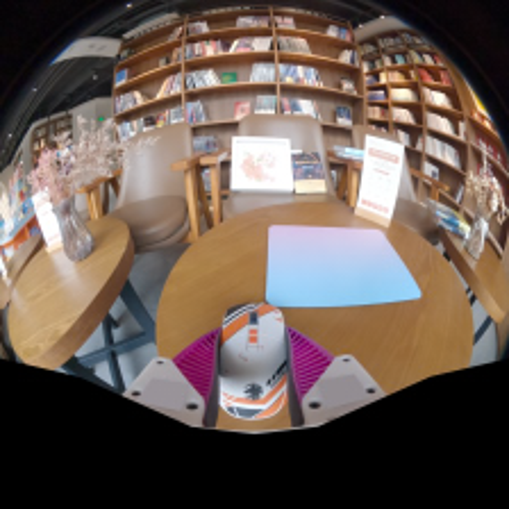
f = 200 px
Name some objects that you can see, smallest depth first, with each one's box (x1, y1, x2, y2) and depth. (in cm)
1. pink blue mouse pad: [266, 225, 420, 307], 30.3 cm
2. white sign stand: [354, 136, 404, 227], 34.7 cm
3. brown leather chair: [352, 125, 439, 245], 73.9 cm
4. dark book: [291, 152, 327, 193], 85.2 cm
5. white framed picture: [230, 136, 293, 193], 85.6 cm
6. brown leather chair: [218, 114, 336, 218], 87.0 cm
7. brown leather chair: [111, 123, 200, 252], 87.2 cm
8. dark book: [336, 107, 352, 125], 145.8 cm

